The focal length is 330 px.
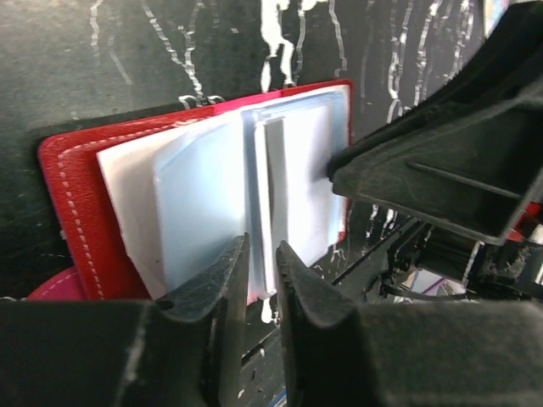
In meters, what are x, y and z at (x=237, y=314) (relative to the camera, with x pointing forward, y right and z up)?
(0.113, -0.009, -0.037)

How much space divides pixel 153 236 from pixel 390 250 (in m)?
0.300

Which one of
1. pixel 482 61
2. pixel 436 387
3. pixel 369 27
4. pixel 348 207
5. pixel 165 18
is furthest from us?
pixel 348 207

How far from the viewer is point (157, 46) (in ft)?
0.345

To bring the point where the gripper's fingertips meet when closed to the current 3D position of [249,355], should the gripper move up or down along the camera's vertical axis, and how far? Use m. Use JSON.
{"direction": "down", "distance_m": 0.075}

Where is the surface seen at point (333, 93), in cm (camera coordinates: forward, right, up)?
(17.9, 3.7, 6.1)

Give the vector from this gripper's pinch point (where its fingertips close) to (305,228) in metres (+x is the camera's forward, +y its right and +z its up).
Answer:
(0.031, 0.024, 0.007)

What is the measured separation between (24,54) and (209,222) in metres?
0.075

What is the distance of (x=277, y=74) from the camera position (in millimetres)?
149

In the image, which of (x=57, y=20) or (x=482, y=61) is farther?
(x=482, y=61)

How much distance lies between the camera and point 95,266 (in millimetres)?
105

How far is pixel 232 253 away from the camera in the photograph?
12.5 cm

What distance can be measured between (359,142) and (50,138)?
0.138m

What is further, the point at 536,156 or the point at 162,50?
the point at 536,156

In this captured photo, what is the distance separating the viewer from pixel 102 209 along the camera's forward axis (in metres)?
0.102

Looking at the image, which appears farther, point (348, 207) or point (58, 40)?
point (348, 207)

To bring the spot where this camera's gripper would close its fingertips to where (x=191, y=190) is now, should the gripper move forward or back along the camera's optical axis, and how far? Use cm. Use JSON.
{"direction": "back", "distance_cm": 3.1}

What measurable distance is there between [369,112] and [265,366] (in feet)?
0.617

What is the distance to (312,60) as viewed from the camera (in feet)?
0.543

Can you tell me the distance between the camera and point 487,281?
0.346 metres

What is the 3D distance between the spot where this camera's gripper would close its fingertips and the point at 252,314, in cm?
6.0

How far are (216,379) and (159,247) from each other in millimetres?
58

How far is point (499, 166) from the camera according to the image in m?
0.146

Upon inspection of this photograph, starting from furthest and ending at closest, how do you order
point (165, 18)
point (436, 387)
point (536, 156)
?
point (536, 156) → point (165, 18) → point (436, 387)

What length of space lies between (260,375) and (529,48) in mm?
237

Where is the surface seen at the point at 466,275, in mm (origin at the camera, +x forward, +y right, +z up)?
(376, 229, -80)

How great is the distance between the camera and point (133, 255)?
0.111m
